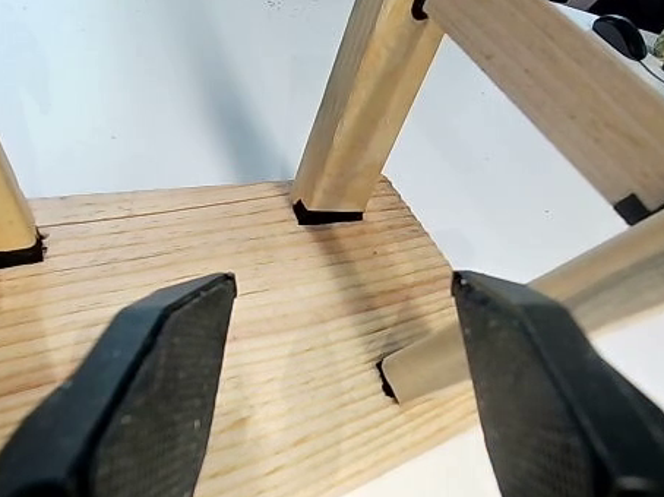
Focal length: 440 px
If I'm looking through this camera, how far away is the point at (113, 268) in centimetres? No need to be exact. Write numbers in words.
Seventeen centimetres.
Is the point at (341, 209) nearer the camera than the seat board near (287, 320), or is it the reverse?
The seat board near (287, 320).
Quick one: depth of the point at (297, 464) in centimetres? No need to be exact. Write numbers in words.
Fifteen centimetres.
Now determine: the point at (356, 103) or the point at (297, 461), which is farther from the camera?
The point at (356, 103).
